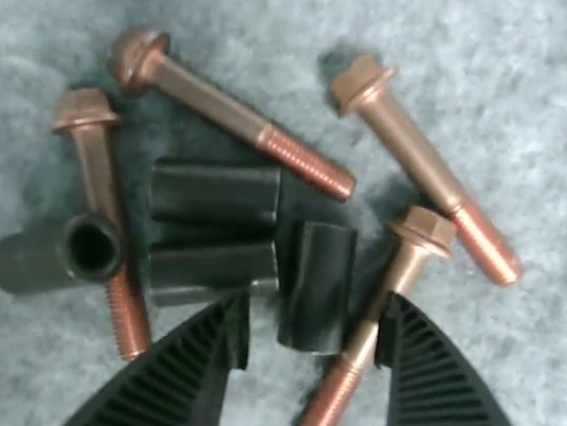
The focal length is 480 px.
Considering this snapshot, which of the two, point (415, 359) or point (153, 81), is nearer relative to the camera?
point (415, 359)

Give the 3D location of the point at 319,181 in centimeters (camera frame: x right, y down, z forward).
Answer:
(1.0, -0.8, 13.0)

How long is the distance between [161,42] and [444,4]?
0.079m

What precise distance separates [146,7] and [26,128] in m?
0.048

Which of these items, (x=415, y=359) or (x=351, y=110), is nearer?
(x=415, y=359)

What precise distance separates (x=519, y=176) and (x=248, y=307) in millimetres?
84

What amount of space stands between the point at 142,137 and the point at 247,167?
0.034 metres

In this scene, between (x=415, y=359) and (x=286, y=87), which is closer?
(x=415, y=359)

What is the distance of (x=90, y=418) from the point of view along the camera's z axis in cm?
8.1

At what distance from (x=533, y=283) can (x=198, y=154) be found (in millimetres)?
101

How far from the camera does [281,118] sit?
0.443 feet

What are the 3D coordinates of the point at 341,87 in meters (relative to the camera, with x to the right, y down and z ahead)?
(0.015, -0.032, 0.123)

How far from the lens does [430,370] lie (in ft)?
0.315

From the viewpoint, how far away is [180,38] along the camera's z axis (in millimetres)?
136

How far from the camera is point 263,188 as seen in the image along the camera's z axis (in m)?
0.122

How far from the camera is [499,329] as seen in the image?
134mm

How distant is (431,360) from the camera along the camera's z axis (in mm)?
98

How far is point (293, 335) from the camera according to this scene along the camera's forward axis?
0.124 m

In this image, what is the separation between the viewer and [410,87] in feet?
0.442

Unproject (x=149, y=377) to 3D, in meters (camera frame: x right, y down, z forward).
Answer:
(-0.026, 0.032, 0.092)

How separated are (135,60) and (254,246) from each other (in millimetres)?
56
